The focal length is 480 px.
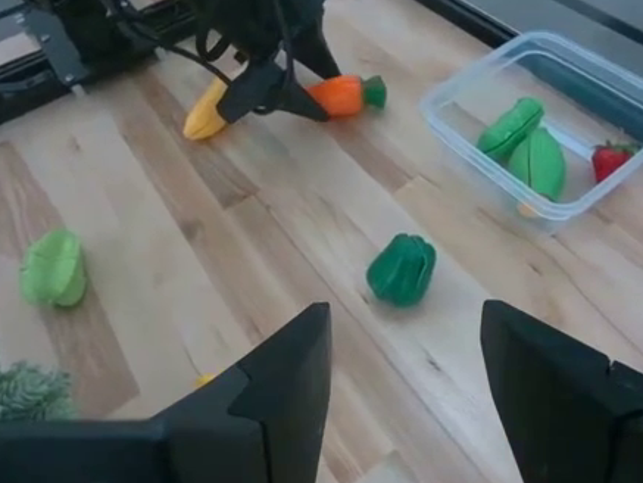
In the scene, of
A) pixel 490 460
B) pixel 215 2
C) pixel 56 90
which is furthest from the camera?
pixel 56 90

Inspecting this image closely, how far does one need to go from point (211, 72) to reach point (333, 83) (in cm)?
17.8

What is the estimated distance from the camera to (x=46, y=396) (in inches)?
11.23

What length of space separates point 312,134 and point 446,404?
0.985ft

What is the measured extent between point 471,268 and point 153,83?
0.440 meters

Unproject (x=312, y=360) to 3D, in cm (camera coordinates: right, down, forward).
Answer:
(-0.1, 2.0, 8.1)

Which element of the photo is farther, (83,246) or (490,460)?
(83,246)

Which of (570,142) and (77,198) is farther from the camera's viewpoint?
(77,198)

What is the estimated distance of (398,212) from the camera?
17.02 inches

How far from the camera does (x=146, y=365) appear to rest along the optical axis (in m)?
0.389

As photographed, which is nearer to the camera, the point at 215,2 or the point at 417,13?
the point at 215,2

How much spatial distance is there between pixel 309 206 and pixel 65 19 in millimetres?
369

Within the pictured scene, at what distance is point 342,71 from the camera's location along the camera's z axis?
0.554 meters

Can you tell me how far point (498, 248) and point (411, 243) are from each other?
94 mm

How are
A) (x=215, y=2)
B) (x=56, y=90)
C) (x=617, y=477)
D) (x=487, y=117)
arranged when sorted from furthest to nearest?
(x=56, y=90) → (x=487, y=117) → (x=215, y=2) → (x=617, y=477)

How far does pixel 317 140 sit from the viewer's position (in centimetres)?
49.7

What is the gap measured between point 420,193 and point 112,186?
0.311 m

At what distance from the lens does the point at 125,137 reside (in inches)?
21.39

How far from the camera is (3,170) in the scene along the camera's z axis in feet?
1.780

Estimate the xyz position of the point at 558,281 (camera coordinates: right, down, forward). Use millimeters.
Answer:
(191, 33, 370)

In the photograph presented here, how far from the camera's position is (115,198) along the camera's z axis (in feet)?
1.626

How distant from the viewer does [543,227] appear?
399 mm

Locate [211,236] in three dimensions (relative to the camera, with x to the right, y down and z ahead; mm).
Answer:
(-100, -5, 450)
